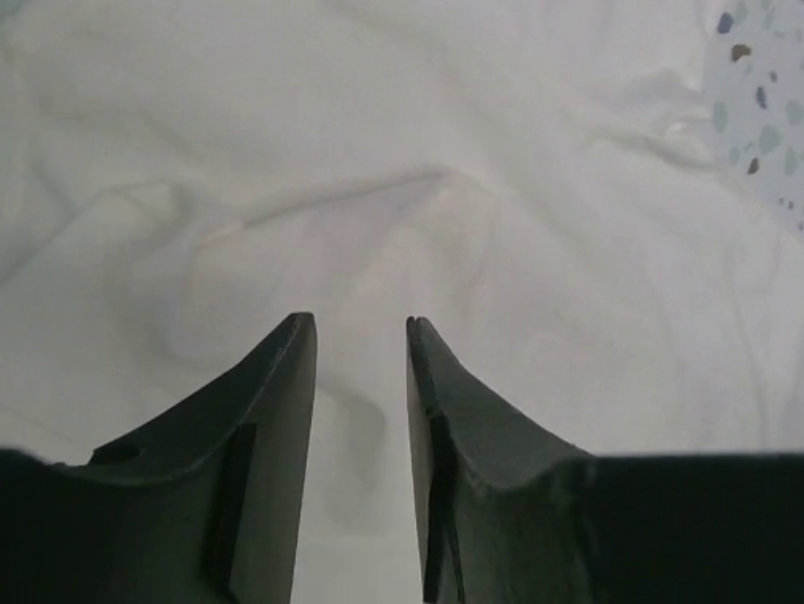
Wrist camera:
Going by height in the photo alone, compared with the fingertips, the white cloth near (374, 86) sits higher.
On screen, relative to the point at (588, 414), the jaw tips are higher.
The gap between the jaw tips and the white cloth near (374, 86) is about 135 millimeters.
